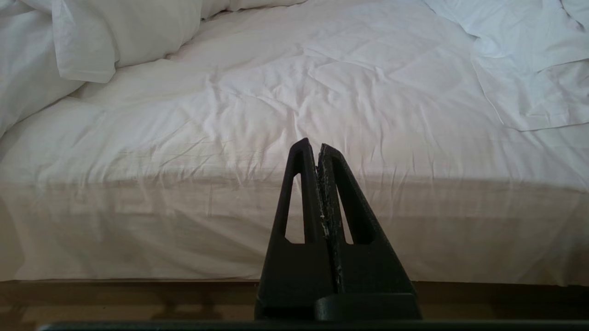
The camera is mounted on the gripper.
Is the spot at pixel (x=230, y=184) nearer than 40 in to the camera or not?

yes

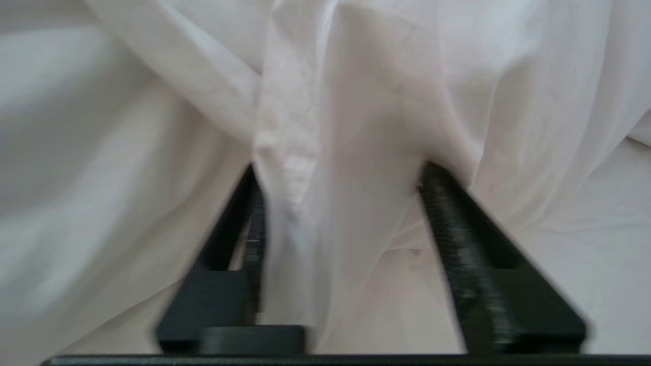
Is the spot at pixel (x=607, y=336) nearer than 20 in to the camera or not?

yes

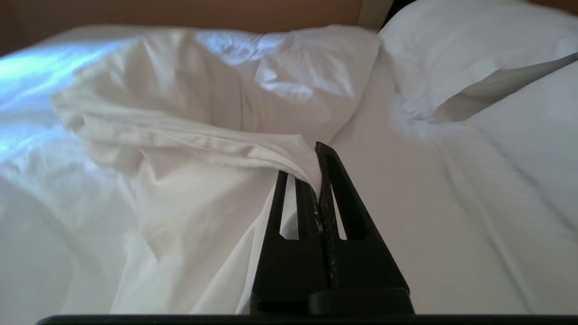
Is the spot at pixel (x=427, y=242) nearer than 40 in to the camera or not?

yes

